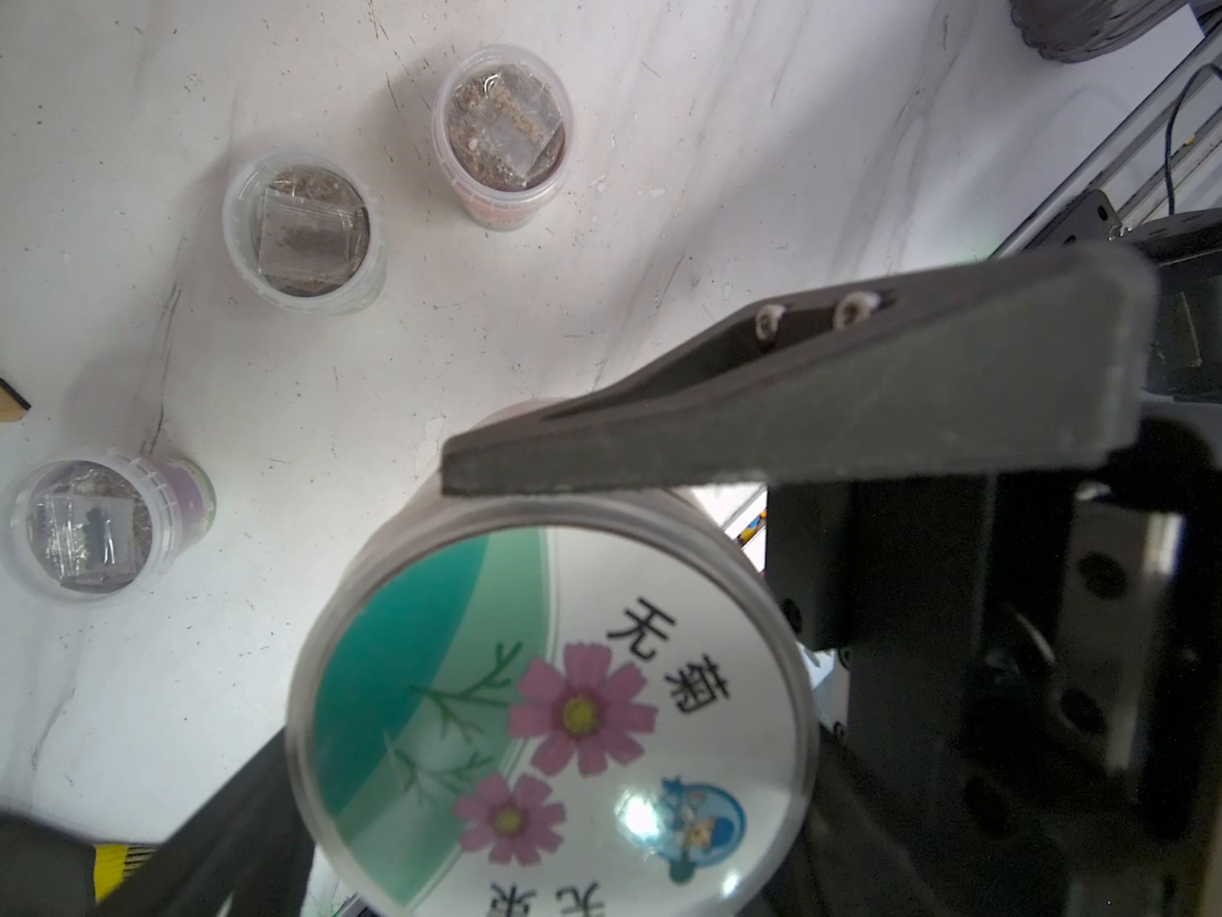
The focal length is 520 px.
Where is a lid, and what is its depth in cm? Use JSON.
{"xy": [550, 717], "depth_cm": 7.6}
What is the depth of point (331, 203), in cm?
24.2
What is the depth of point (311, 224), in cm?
24.1
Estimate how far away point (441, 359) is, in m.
0.311
